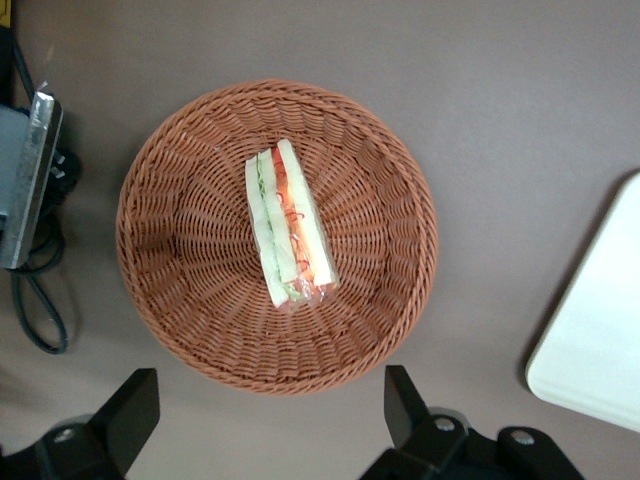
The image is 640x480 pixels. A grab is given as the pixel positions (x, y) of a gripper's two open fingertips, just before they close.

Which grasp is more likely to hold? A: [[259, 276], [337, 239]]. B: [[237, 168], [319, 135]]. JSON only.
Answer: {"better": "A", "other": "slips"}

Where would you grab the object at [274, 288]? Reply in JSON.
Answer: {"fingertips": [[249, 263], [330, 221]]}

